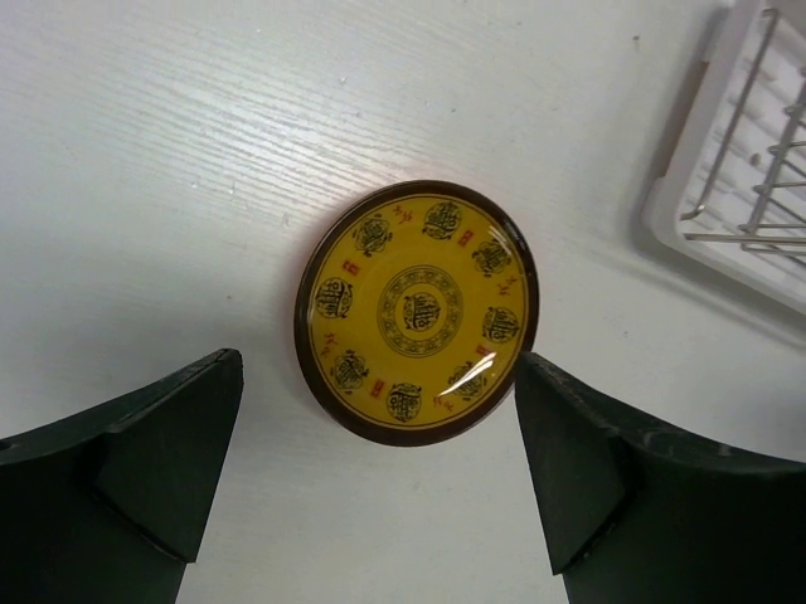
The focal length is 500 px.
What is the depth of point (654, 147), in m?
0.34
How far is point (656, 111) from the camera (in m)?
0.34
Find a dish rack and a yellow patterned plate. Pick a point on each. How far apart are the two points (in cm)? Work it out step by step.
Dish rack: at (726, 206), depth: about 33.8 cm
Yellow patterned plate: at (416, 320), depth: about 29.1 cm
Difference in the image plane: about 22.9 cm
Depth difference = 33.8 - 29.1 = 4.7 cm
Total distance = sqrt(difference in the image plane^2 + depth difference^2) = sqrt(22.9^2 + 4.7^2) = 23.4 cm
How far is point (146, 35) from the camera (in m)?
0.24
